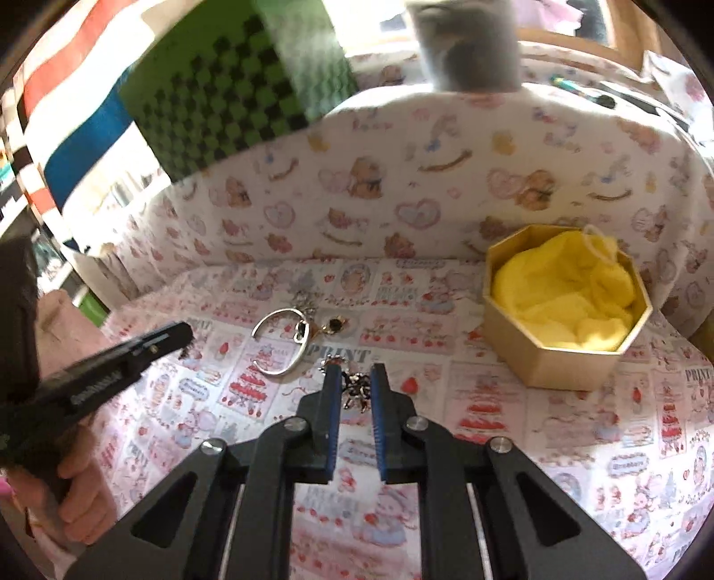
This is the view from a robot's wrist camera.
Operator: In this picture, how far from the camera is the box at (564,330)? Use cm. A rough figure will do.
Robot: 14 cm
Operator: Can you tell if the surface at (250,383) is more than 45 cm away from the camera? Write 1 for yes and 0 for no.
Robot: 0
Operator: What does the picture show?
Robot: A black two-fingered gripper reaches toward small jewellery-like pieces on a pink-and-white printed cloth, with a gold octagonal box holding yellow fabric to the right and a hand holding a dark device at the left.
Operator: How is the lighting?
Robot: The scene is brightly lit, with the strongest light near the top of the picture.
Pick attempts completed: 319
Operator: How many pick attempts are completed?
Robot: 319 pick attempts
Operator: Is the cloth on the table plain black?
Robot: No, the cloth is light-coloured with a printed pattern.
